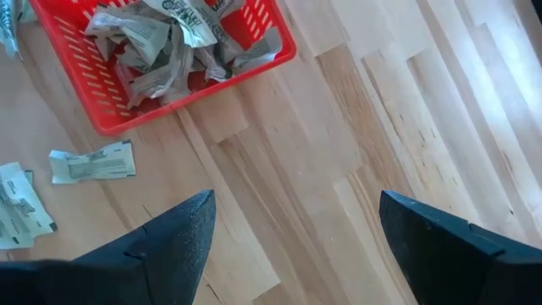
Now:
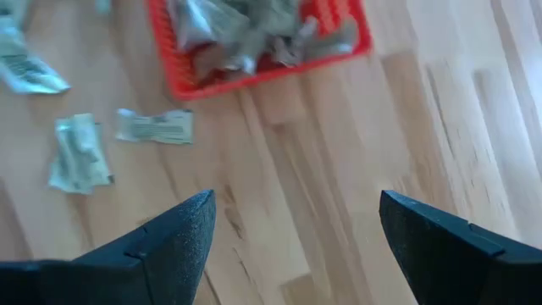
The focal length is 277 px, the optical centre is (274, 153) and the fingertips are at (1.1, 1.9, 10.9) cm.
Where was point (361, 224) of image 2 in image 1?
[322, 224]
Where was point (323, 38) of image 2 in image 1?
[251, 48]
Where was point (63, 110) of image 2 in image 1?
out of view
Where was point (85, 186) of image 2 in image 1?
[25, 240]
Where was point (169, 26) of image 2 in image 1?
[88, 59]
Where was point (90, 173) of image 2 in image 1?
[28, 224]
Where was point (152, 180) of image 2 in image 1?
[100, 219]
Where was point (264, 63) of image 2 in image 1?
[196, 81]
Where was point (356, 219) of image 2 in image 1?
[317, 220]
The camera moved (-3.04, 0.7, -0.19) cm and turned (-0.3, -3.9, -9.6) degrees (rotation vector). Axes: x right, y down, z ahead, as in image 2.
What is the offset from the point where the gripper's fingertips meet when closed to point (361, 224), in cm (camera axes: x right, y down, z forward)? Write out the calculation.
Same point in image 1: (322, 224)
Lens distortion: small
Without the rotation = (322, 224) rotated by (0.3, 3.9, 9.6) degrees = (329, 232)
Disparity in x = 329 − 361 = -32 px
Pixels from centre = 329 − 274 = 55 px
Depth = (focal length × move right − pixels from centre × move ahead) / disparity = (277 × (-3.04) − 55 × (-0.19)) / (-32) = (-842.08 − (-10.45)) / (-32) = -831.63 / (-32) = 26.0 cm
Right of the camera = (x − centre x) × depth / focal length = (361 − 274) × 26.0 / 277 = 8.2 cm
Down from the camera = (y − centre y) × depth / focal length = (224 − 153) × 26.0 / 277 = 6.7 cm
Offset = (right, down, depth) − fingertips = (8.2, 6.7, 26.0) − (1.1, 1.9, 10.9) = (7.1, 4.8, 15.1) cm
If I closed now, would that point be between the fingertips? no
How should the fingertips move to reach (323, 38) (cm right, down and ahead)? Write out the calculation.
Same point in image 1: (251, 48)
Lens distortion: small
Without the rotation = (251, 48) rotated by (0.3, 3.9, 9.6) degrees = (288, 46)
Disparity in x = 288 − 323 = -35 px
Pixels from centre = 288 − 274 = 14 px
Depth = (focal length × move right − pixels from centre × move ahead) / disparity = (277 × (-3.04) − 14 × (-0.19)) / (-35) = (-842.08 − (-2.66)) / (-35) = -839.42 / (-35) = 24.0 cm
Right of the camera = (x − centre x) × depth / focal length = (323 − 274) × 24.0 / 277 = 4.2 cm
Down from the camera = (y − centre y) × depth / focal length = (38 − 153) × 24.0 / 277 = -10.0 cm
Offset = (right, down, depth) − fingertips = (4.2, -10.0, 24.0) − (1.1, 1.9, 10.9) = (3.1, -11.9, 13.1) cm
If I closed now, would that point be between the fingertips? no
